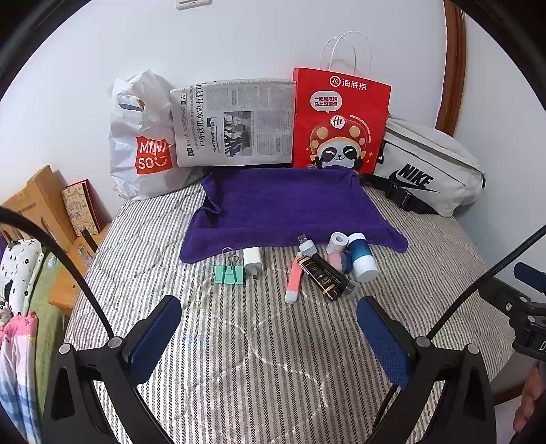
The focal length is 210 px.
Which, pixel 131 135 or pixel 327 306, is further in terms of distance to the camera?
pixel 131 135

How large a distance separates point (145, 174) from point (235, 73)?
32.4 centimetres

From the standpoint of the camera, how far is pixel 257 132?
1.375 feet

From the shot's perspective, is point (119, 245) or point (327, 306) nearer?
point (327, 306)

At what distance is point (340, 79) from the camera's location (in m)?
0.338

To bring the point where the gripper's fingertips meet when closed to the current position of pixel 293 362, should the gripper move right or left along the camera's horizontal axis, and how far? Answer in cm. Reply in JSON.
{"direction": "right", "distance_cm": 2.9}

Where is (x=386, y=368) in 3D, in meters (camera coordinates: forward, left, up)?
(0.068, -0.051, -0.057)

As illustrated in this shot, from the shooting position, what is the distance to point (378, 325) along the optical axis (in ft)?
0.270

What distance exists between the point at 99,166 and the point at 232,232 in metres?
0.591

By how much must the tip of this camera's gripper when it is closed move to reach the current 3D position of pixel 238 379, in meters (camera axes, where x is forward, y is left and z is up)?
(0.067, 0.035, -0.127)

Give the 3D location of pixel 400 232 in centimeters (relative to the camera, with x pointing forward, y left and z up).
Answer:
(37.4, -27.4, 1.1)

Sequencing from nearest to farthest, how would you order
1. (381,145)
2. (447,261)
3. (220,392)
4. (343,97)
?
(220,392)
(447,261)
(343,97)
(381,145)

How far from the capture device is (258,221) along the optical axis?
0.383 m

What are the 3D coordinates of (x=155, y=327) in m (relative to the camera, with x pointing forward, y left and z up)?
(0.076, 0.050, -0.040)

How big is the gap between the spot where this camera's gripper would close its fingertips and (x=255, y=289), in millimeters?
163

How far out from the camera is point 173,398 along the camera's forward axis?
0.171m

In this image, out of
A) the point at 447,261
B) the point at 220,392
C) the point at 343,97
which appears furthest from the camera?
the point at 343,97

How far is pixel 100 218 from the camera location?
62.8 cm

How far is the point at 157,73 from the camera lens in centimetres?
35.5

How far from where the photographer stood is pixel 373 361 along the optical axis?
0.204 metres

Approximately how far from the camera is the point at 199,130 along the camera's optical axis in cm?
38.5

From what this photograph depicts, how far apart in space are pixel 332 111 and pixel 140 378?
51.4cm

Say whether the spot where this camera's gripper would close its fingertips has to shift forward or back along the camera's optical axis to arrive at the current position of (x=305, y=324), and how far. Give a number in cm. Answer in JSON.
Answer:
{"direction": "forward", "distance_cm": 11.9}

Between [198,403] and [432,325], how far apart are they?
339 millimetres

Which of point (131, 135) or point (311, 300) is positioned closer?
point (311, 300)

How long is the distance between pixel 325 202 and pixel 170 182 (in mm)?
350

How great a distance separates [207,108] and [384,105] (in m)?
0.406
